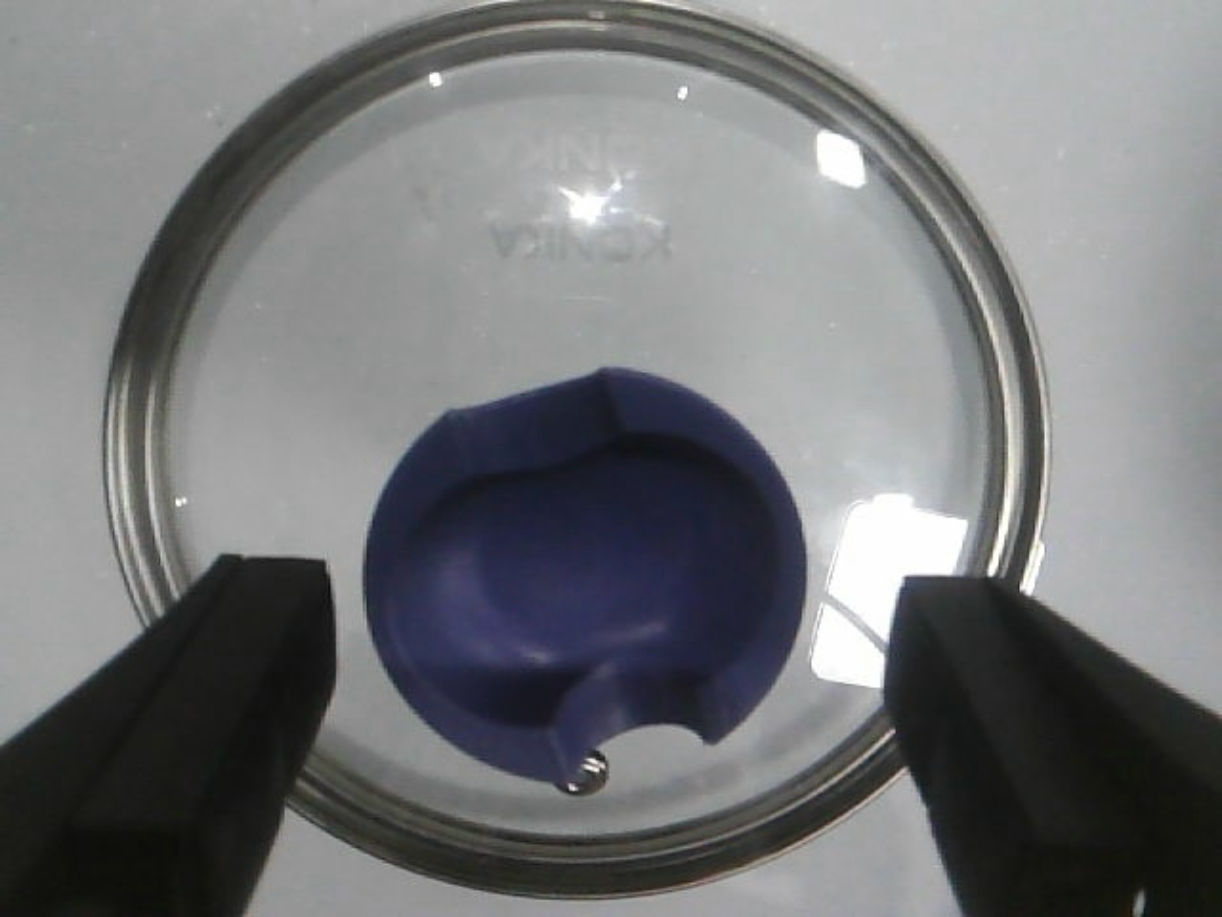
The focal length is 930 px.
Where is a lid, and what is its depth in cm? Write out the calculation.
Location: (510, 199)
Endpoints: (318, 821), (815, 61)
Size in the image = √((815 - 318)² + (821 - 61)²) = 908 px
True size ≈ 17.5 cm
Depth = focal length · true size / size in the image = 930 · 17.5 / 908 = 17.9 cm
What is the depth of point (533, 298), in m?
0.180
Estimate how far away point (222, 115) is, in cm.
17.3
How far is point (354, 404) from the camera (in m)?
0.183
